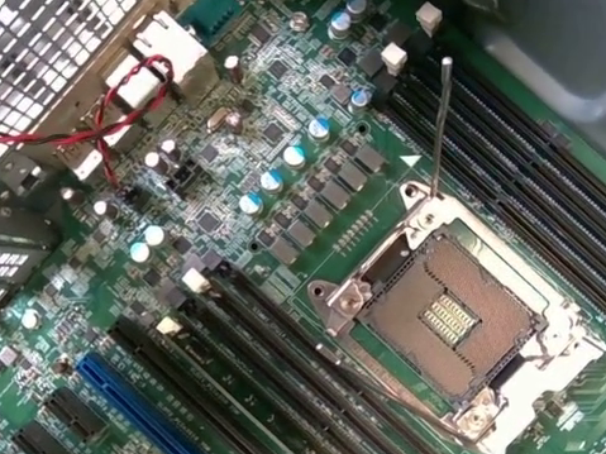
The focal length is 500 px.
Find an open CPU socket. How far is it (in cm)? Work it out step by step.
Pixel: (453, 309)
Endpoints: (411, 364), (516, 254)
Size in pixels = sqrt((516 - 411)^2 + (364 - 254)^2) = 152 px
Physical size: about 6.3 cm
Distance from the camera = focal length * physical size / size in pixels = 500 * 6.3 / 152 = 20.7 cm
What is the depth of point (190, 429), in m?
0.214
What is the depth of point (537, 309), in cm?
20.5
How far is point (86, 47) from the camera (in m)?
0.170
